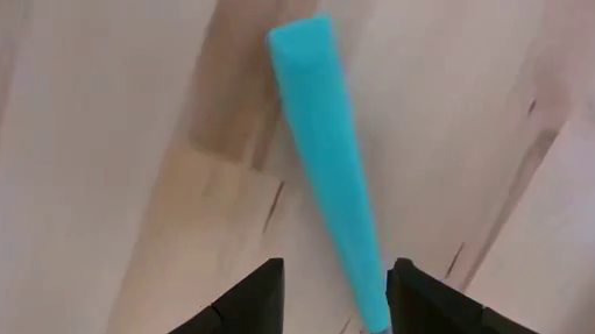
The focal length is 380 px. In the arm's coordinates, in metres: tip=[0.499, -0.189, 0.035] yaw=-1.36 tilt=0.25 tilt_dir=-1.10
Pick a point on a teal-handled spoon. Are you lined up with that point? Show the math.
Teal-handled spoon: at (327, 163)
Where the gripper would land: (293, 225)
Offset right in the image ≈ 0.006 m
Offset up in the image ≈ 0.027 m
Image right, in the arm's axes = (cos(yaw), sin(yaw)) = (cos(-1.36), sin(-1.36)) = (0.209, -0.978)
Image up, in the arm's axes = (-sin(yaw), cos(yaw)) = (0.978, 0.209)
Move = offset right × image right + offset up × image up = 0.006 × (0.209, -0.978) + 0.027 × (0.978, 0.209) = (0.028, 0.000) m
New position = tip + move = (0.499, -0.189) + (0.028, 0.000) = (0.527, -0.189) m
Distance to move = √(0.028² + 0.000²) = 0.028 m
Lined up (within 0.02 m)? 0.028 ≥ 0.02, so no
